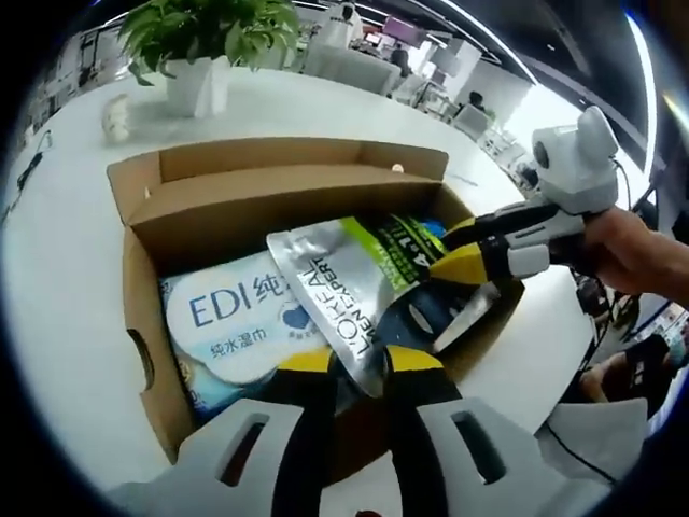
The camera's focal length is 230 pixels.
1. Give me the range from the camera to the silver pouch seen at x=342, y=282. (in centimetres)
Somewhere near 13.8 cm.
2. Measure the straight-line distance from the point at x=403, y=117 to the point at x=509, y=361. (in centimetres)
Around 78.0 cm, point to point.
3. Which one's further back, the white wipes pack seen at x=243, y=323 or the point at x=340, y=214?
The point at x=340, y=214 sits farther back.
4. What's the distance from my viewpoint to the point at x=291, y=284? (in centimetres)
Looks like 12.8 cm.
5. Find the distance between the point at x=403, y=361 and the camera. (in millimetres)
Around 93 mm.
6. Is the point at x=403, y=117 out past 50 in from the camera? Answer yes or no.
No.
